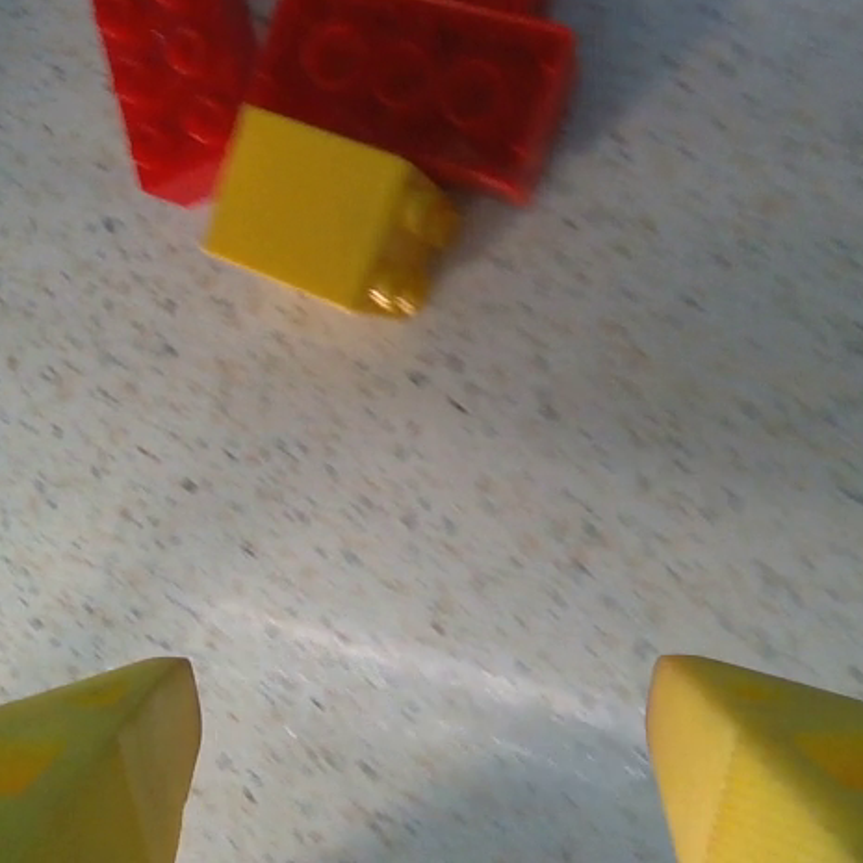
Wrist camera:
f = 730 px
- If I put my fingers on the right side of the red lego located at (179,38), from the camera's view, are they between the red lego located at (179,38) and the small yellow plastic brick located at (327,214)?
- yes
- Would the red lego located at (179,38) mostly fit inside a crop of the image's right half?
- no
